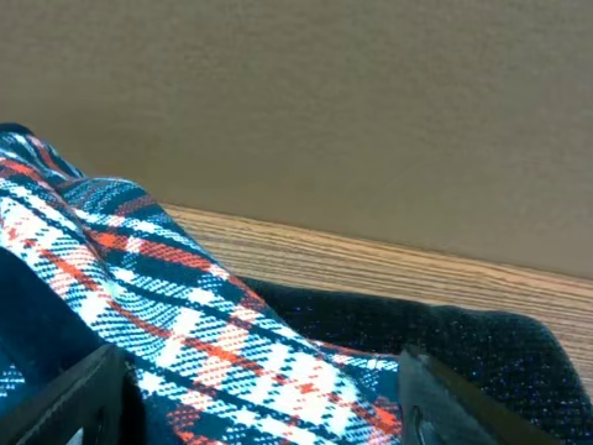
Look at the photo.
Relative to the jaws and in their own frame, the plaid is 62 millimetres to the left, 25 millimetres up and 34 millimetres forward.
